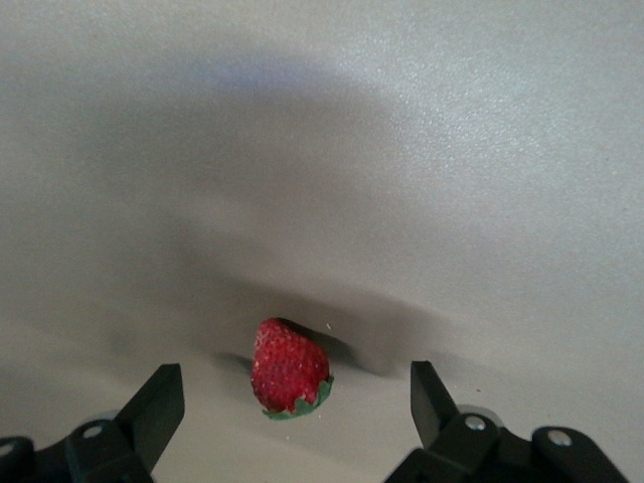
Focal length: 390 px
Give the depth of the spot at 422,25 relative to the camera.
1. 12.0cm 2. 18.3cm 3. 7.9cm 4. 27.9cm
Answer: 1. 12.0cm
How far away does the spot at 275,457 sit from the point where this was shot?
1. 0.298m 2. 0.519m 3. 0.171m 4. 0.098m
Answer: 3. 0.171m
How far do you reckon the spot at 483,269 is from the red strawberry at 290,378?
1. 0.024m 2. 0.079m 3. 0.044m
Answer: 2. 0.079m
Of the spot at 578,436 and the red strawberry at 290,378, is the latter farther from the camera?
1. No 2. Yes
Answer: 2. Yes
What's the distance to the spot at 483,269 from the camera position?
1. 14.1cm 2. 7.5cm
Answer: 1. 14.1cm
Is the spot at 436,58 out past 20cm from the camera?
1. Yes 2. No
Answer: 2. No
